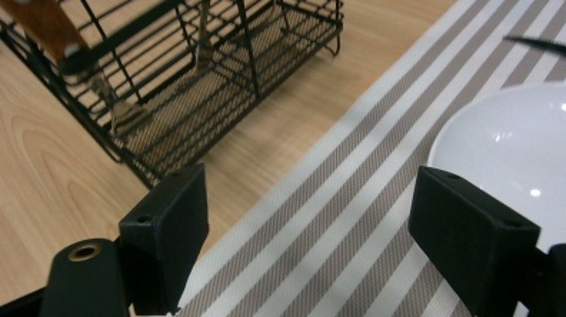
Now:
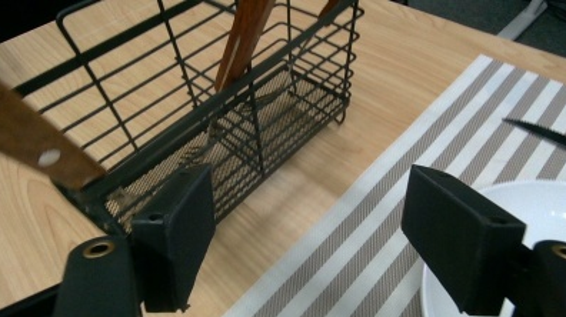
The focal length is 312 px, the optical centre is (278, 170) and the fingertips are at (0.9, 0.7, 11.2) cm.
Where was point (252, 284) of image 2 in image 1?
[253, 204]
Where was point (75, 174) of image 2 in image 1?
[54, 32]
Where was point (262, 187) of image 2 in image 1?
[256, 116]
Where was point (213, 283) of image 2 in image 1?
[215, 206]
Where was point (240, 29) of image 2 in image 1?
out of view
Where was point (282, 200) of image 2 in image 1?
[280, 128]
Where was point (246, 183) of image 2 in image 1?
[240, 110]
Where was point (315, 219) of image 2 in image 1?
[314, 141]
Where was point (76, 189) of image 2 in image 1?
[58, 57]
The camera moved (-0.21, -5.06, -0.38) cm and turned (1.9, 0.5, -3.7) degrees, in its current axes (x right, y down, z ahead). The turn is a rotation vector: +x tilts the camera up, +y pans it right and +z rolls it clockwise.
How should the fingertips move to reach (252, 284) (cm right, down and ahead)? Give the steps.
Match in image 1: (253, 204)
Lens distortion: small
Without the rotation = (253, 204) rotated by (-1.9, -0.5, 3.7) degrees = (248, 213)
Disparity in y = 213 - 284 = -71 px
Pixels from centre = 213 - 170 = 43 px
Depth = (focal length * move down - pixels from centre * move ahead) / disparity = (312 * (-5.06) - 43 * (-0.38)) / (-71) = (-1578.72 - (-16.34)) / (-71) = -1562.38 / (-71) = 22.0 cm
Right of the camera = (x - centre x) * depth / focal length = (252 - 278) * 22.0 / 312 = -1.8 cm
Down from the camera = (y - centre y) * depth / focal length = (284 - 170) * 22.0 / 312 = 8.0 cm
From the fingertips = (right, down, depth) - fingertips = (-1.8, 8.0, 22.0) - (0.9, 0.7, 11.2) = (-2.7, 7.3, 10.8) cm
Between the fingers? no
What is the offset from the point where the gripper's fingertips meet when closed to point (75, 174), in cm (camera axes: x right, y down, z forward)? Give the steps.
Match in image 1: (54, 32)
Lens distortion: small
Without the rotation = (54, 32) rotated by (-1.9, -0.5, 3.7) degrees = (62, 29)
Disparity in y = 29 - 174 = -145 px
Pixels from centre = 29 - 170 = -141 px
Depth = (focal length * move down - pixels from centre * move ahead) / disparity = (312 * (-5.06) - (-141) * (-0.38)) / (-145) = (-1578.72 - 53.58) / (-145) = -1632.3 / (-145) = 11.3 cm
Right of the camera = (x - centre x) * depth / focal length = (75 - 278) * 11.3 / 312 = -7.4 cm
Down from the camera = (y - centre y) * depth / focal length = (174 - 170) * 11.3 / 312 = 0.1 cm
From the fingertips = (right, down, depth) - fingertips = (-7.4, 0.1, 11.3) - (0.9, 0.7, 11.2) = (-8.3, -0.6, 0.1) cm
Between the fingers? no
